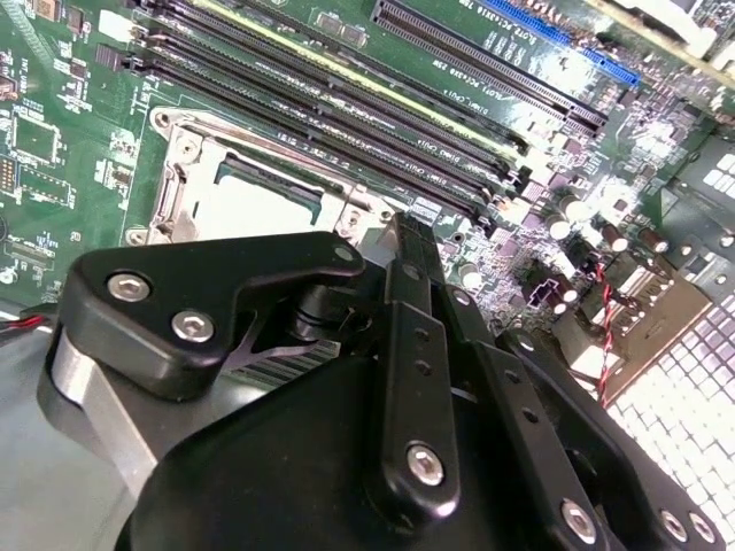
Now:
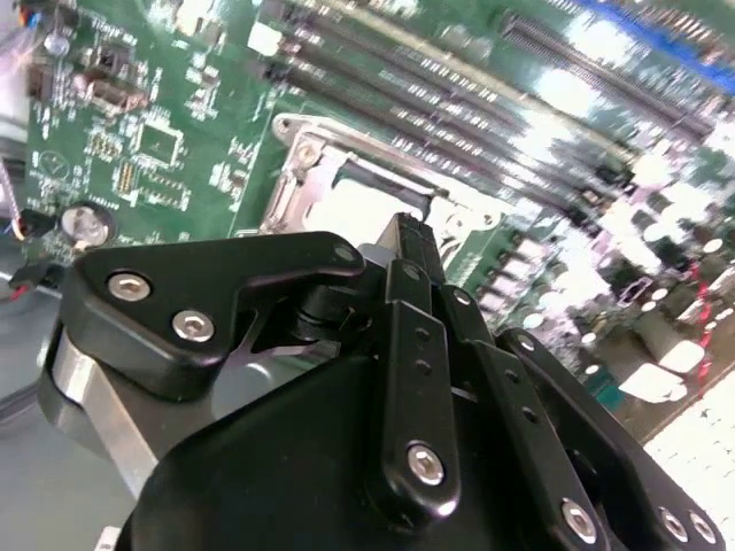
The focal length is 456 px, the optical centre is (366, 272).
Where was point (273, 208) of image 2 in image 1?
[160, 206]
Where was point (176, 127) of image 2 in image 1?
[51, 122]
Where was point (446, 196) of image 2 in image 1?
[338, 193]
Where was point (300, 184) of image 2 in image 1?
[183, 180]
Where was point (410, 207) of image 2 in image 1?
[299, 205]
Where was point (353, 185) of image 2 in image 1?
[237, 181]
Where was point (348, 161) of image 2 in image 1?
[230, 156]
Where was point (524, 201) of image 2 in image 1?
[420, 198]
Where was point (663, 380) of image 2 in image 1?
hidden
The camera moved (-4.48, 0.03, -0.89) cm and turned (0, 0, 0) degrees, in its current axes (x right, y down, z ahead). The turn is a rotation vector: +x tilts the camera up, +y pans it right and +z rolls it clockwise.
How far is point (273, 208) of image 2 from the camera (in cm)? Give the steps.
In image 1: (160, 206)
Lens distortion: small
With the camera's turn undone = (160, 206) rotated by (0, 0, 0) degrees = (160, 206)
Shift in x = 160 − 273 = -113 px
Pixels from centre = 160 − 366 = -206 px
Depth = (focal length × move right − pixels from centre × move ahead) ÷ shift = (456 × (-4.48) − (-206) × (-0.89)) ÷ (-113) = (-2042.88 − 183.34) ÷ (-113) = -2226.22 ÷ (-113) = 19.7 cm
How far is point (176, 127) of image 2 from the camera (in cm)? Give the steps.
In image 1: (51, 122)
Lens distortion: small
With the camera's turn undone = (51, 122) rotated by (0, 0, 0) degrees = (51, 122)
Shift in x = 51 − 176 = -125 px
Pixels from centre = 51 − 366 = -315 px
Depth = (focal length × move right − pixels from centre × move ahead) ÷ shift = (456 × (-4.48) − (-315) × (-0.89)) ÷ (-125) = (-2042.88 − 280.35) ÷ (-125) = -2323.23 ÷ (-125) = 18.6 cm
